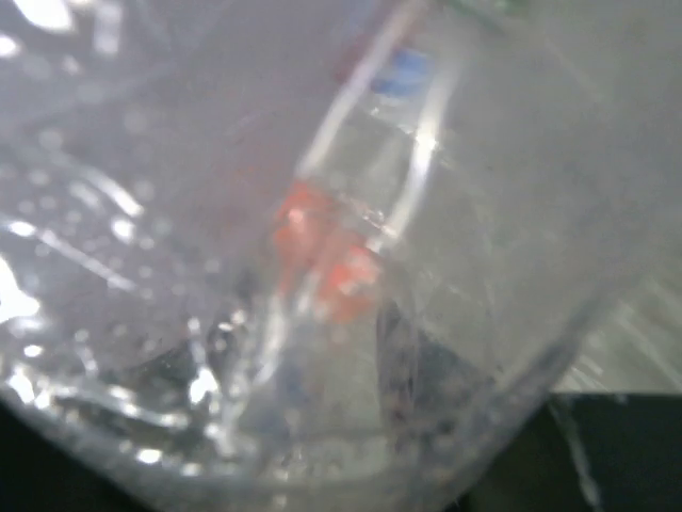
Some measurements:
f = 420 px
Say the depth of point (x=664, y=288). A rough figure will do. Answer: 27 centimeters
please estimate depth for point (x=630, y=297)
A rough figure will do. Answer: 29 centimeters
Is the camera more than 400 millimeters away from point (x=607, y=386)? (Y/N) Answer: N
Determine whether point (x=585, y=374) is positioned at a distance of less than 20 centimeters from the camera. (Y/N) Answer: N
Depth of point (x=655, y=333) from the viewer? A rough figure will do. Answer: 27 centimeters
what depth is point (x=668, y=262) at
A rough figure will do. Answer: 28 centimeters
